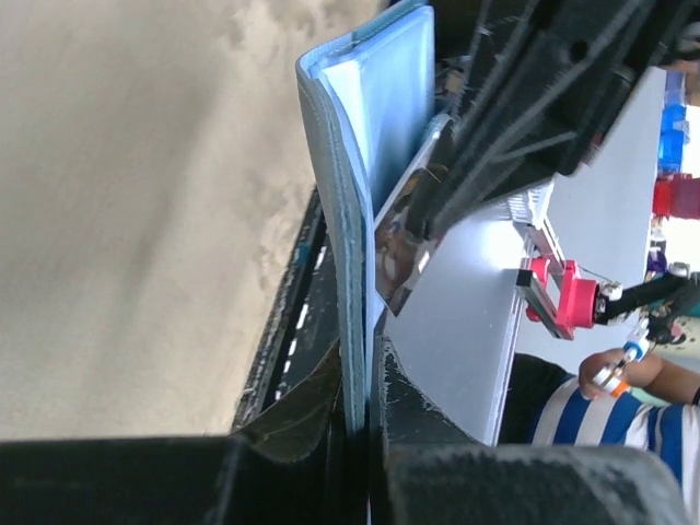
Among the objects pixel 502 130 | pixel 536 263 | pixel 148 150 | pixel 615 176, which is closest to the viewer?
pixel 502 130

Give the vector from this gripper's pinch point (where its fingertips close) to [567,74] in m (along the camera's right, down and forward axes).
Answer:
(0.068, -0.089, 0.004)

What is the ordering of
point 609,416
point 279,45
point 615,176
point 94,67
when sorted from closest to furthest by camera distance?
point 94,67
point 279,45
point 609,416
point 615,176

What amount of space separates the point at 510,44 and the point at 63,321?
0.706 feet

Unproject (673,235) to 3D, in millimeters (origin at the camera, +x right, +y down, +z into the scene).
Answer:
(1771, -147, 2410)

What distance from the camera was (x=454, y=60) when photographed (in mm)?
425

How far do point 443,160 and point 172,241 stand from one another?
0.16 metres

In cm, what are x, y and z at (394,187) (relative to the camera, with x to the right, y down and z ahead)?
(1.7, -2.8, 17.4)

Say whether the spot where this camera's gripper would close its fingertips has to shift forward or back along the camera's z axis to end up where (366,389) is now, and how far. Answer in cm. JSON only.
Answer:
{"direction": "back", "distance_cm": 5.4}

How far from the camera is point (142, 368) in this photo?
24.9 cm

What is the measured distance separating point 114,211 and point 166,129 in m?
0.05

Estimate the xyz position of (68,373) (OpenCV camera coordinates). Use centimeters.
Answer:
(-12.5, 5.0, 22.0)

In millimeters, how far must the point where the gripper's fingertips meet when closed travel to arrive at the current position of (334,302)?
225

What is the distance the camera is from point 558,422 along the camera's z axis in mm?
1025

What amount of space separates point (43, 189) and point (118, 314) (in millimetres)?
65

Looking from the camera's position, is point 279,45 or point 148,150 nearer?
point 148,150

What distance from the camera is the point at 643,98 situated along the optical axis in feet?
8.49

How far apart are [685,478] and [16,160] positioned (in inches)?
49.60

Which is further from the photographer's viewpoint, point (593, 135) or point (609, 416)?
point (609, 416)

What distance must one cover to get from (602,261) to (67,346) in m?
2.56

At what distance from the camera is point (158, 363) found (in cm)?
25.6

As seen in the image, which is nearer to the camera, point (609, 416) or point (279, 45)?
point (279, 45)

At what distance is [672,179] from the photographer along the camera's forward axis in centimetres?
240.7

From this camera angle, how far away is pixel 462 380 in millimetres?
612

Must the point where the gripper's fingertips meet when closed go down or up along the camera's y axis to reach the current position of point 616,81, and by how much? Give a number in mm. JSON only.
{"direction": "up", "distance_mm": 95}

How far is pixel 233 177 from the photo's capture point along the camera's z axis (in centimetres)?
28.6

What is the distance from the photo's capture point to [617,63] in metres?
0.17
